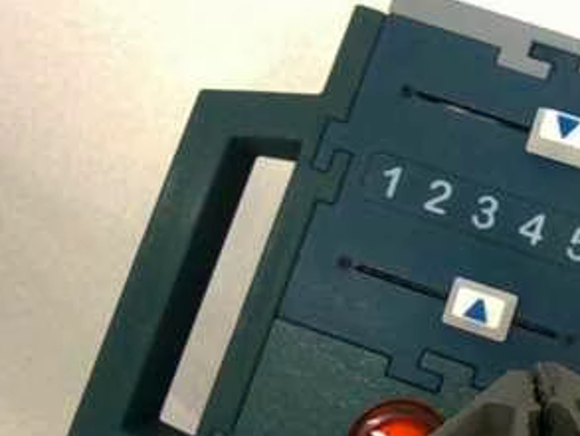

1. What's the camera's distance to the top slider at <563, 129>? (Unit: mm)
Roughly 227mm
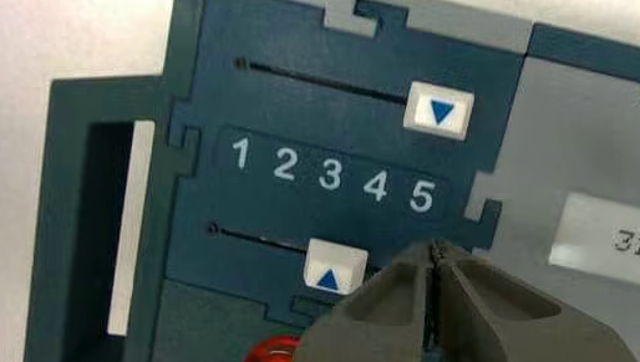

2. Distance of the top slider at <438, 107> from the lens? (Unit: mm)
Roughly 152mm
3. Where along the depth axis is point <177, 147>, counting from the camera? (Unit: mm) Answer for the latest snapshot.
Roughly 179mm
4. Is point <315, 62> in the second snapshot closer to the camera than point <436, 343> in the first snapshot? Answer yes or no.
Yes
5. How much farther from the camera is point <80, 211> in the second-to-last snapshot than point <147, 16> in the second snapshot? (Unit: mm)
112mm
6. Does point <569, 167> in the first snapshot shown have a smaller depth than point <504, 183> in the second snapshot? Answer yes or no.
No
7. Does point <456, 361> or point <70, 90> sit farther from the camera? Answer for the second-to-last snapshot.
Point <70, 90>
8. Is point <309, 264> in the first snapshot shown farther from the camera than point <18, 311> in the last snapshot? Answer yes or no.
No
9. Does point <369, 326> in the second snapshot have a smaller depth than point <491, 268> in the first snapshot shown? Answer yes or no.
Yes
